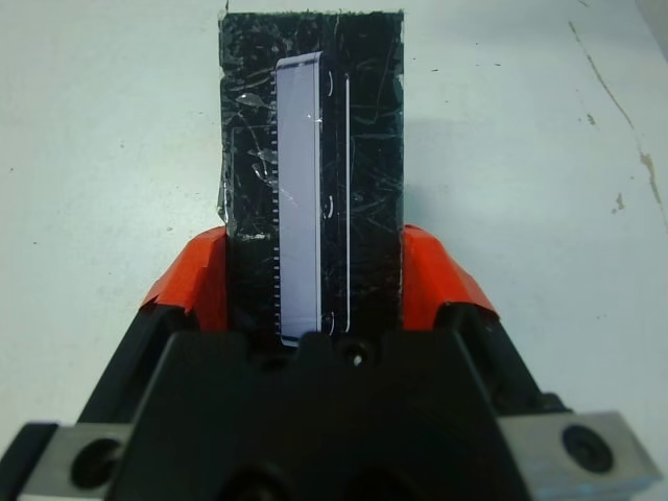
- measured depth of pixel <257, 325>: 11cm
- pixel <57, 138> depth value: 18cm
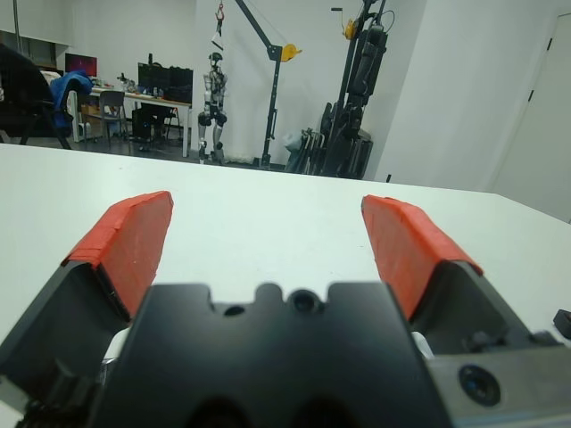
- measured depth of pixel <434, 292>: 8cm
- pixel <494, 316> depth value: 6cm
